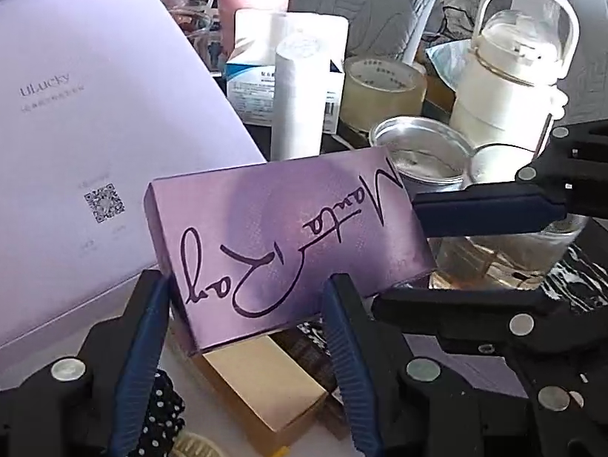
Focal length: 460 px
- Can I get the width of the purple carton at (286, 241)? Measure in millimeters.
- Probably around 48 millimeters.
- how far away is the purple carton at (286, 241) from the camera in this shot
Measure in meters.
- The camera is 0.129 meters from the purple carton at (286, 241).
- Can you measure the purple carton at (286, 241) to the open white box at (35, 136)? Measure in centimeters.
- Somewhere around 19.0 centimeters.
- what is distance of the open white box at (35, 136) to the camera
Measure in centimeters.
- Maybe 25.5 centimeters.
